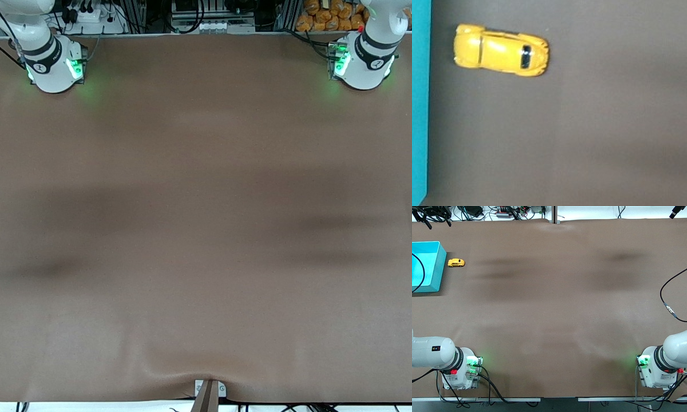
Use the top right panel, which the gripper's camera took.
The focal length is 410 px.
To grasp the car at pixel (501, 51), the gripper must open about 1.7 inches.
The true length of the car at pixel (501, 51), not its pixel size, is 4.2 inches.
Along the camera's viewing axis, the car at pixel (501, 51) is 17.6 inches out.
